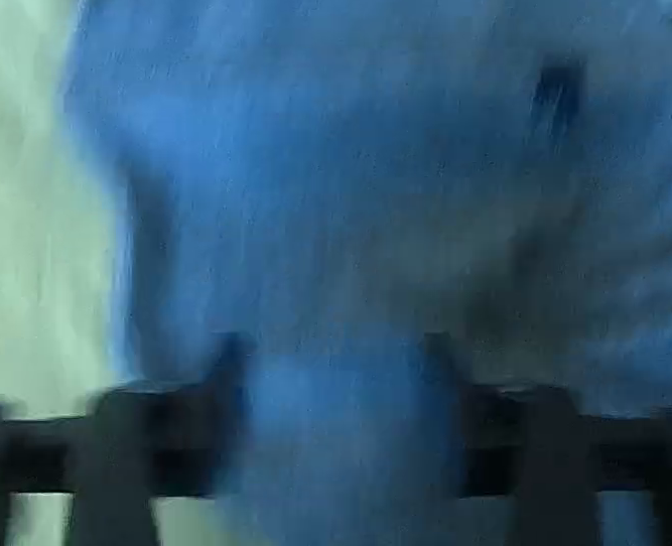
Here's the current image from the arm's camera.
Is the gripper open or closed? Open, with a gap between the jaws.
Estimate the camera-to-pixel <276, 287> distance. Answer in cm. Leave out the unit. 22.1
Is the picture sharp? No, the picture is blurry.
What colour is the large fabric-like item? It is mostly blue.
